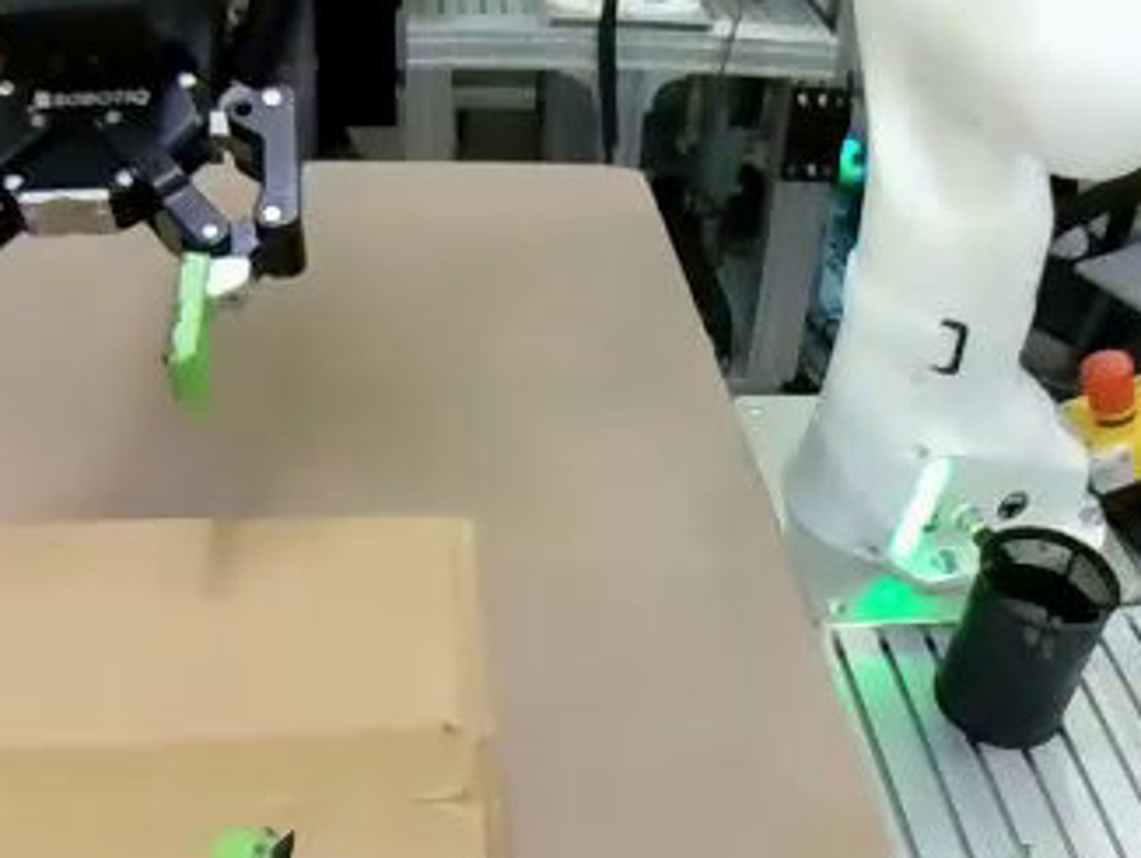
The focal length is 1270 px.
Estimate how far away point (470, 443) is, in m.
0.628
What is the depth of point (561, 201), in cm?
83.3
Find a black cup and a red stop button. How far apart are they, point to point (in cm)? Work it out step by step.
Black cup: pixel (1034, 632), depth ≈ 64.3 cm
Red stop button: pixel (1114, 383), depth ≈ 79.8 cm
Offset in the image plane ≈ 20.2 cm
Depth offset = 79.8 - 64.3 = 15.5 cm
Total distance = √(offset in the image plane² + depth offset²) = √(20.2² + 15.5²) = 25.5 cm
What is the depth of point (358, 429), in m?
0.632
